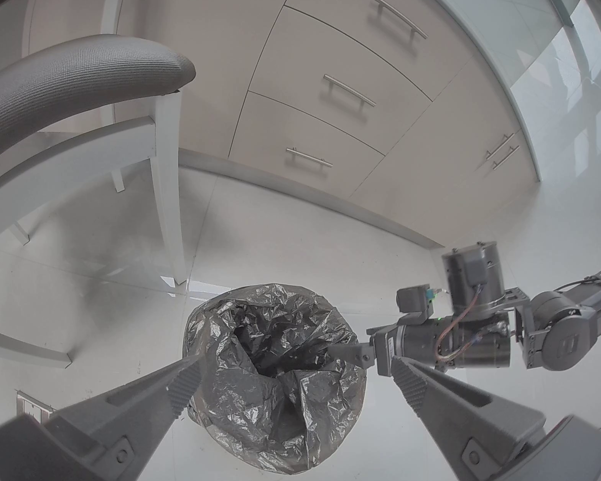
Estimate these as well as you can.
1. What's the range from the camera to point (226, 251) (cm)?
54cm.
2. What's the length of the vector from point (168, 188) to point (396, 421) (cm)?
84cm.
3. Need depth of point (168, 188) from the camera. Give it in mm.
217mm.
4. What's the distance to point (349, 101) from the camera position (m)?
0.47m.
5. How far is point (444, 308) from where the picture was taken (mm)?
904mm.
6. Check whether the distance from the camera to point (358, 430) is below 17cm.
No.
